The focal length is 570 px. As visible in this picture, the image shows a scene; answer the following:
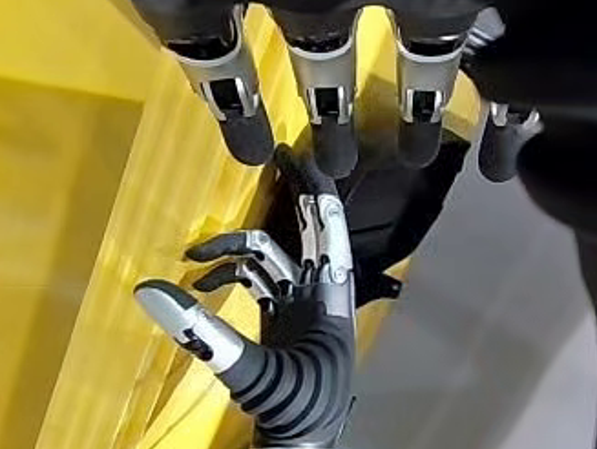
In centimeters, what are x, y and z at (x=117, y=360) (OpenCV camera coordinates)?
(-8.8, 6.8, 28.8)

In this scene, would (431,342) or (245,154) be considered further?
(431,342)

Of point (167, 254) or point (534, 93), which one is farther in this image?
point (167, 254)

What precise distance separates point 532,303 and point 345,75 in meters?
0.741

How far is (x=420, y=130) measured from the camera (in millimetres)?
172

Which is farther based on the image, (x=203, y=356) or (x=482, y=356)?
(x=482, y=356)

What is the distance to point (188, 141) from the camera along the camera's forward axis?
0.856 feet

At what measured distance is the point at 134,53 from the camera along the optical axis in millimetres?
619

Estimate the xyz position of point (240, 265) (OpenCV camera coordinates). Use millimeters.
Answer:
(-28, 21, 282)

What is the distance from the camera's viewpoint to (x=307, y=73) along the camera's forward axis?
0.154m

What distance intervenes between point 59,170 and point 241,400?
443 millimetres

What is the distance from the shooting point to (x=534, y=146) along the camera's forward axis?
6.3 centimetres

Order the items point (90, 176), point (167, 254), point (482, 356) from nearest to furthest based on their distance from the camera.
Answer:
point (167, 254) → point (90, 176) → point (482, 356)

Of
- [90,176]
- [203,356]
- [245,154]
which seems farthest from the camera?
[90,176]

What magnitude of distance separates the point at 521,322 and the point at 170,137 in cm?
69.6

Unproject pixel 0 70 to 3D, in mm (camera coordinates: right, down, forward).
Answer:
(-242, -124, 521)

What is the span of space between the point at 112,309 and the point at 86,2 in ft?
1.219

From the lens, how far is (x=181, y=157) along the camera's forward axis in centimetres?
26.3

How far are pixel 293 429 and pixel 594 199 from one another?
8.08 inches

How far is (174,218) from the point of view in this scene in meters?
0.273

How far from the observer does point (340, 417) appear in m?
0.249

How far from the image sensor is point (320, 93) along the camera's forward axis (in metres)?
0.159

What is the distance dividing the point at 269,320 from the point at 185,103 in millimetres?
107
